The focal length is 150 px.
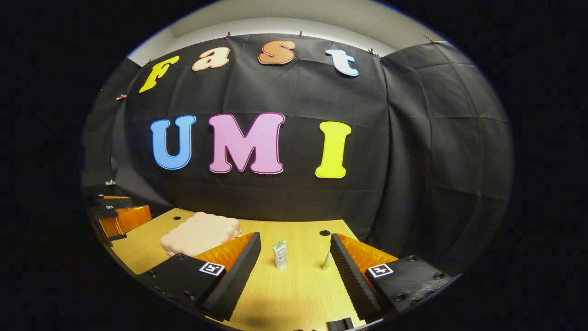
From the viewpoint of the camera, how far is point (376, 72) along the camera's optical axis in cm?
67.4

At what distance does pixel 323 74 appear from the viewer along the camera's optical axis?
25.38 inches

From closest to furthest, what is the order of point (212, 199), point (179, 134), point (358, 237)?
point (179, 134) < point (212, 199) < point (358, 237)

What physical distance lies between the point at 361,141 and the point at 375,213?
51.2 centimetres

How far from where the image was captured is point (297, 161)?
27.00 inches

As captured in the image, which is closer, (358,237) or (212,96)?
(212,96)

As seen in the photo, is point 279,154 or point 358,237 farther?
point 358,237

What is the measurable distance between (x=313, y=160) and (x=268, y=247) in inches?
19.22

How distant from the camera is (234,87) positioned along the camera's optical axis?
0.580 m

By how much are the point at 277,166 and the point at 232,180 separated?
0.233 metres

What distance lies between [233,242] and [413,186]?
32.61 inches

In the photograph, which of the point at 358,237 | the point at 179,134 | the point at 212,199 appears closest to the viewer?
the point at 179,134

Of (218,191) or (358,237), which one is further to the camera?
(358,237)

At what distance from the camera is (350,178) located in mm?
745

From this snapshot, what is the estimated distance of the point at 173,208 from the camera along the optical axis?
0.706 meters

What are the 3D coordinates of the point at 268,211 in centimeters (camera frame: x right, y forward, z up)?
(-13.8, 74.4, -24.7)

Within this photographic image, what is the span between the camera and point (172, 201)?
0.678m

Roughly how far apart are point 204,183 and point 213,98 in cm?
48.4

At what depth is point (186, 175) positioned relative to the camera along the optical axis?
61.5 cm

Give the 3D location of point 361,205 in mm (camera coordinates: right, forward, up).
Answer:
(396, 789, -240)

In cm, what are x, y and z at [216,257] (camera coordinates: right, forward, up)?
(-6.0, 8.3, -7.6)

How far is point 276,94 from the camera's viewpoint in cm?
63.1

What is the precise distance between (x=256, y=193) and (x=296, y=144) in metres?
0.330
